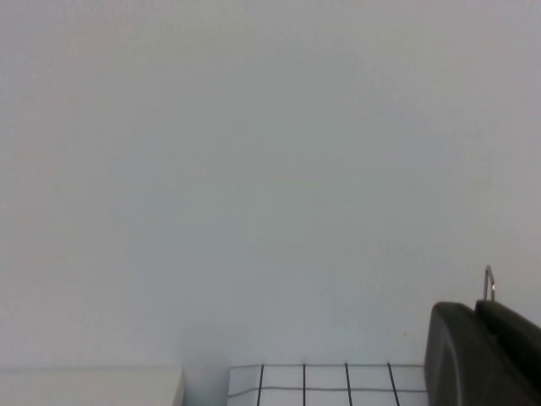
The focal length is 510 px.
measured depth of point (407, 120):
50.8 cm
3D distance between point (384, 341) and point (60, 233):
39.2 cm
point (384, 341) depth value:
61.1 cm
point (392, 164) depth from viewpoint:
52.6 cm
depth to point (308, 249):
56.9 cm
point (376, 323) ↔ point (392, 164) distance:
19.7 cm
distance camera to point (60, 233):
56.4 cm
